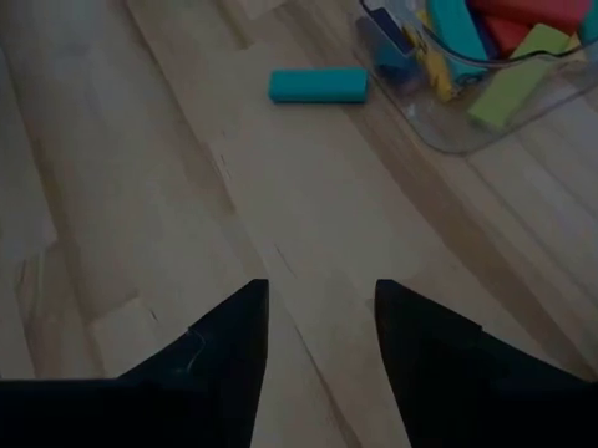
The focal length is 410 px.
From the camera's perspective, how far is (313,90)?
1.029ft

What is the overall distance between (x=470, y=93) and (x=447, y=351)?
0.269m

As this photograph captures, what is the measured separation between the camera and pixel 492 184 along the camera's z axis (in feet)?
0.915

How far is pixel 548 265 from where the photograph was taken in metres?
0.255

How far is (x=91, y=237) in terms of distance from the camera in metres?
0.316

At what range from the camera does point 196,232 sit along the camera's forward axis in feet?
0.994

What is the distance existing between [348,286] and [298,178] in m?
0.089

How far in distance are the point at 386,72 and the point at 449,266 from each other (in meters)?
0.158

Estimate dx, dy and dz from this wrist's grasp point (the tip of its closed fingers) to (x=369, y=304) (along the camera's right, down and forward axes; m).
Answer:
(0.038, 0.033, 0.155)

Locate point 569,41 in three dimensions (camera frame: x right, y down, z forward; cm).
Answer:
(18.4, -12.4, 27.8)

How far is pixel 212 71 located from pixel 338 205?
0.172 meters

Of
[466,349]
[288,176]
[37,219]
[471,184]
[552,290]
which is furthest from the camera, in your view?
[37,219]

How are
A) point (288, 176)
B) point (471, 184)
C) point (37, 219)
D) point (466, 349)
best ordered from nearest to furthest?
point (466, 349) → point (471, 184) → point (288, 176) → point (37, 219)

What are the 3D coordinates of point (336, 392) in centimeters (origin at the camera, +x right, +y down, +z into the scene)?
(2.3, 10.4, 24.9)

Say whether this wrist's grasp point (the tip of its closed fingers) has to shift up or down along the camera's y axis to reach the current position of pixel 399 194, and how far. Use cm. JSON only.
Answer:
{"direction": "up", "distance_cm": 4.0}

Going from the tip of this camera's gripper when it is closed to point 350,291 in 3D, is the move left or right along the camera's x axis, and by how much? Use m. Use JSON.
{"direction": "right", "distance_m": 0.027}

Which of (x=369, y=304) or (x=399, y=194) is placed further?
(x=399, y=194)

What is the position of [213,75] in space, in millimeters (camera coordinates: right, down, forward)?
(-75, -130, 352)

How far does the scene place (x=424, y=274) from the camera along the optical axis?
0.872ft

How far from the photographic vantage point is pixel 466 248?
26.7 centimetres

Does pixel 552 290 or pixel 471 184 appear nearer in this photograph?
pixel 552 290

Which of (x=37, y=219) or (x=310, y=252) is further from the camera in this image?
(x=37, y=219)

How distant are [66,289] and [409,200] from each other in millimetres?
264

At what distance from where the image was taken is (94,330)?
28.9 centimetres

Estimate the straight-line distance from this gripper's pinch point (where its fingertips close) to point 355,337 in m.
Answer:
0.162

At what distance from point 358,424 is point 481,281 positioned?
0.384 feet

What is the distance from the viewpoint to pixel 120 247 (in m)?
0.309
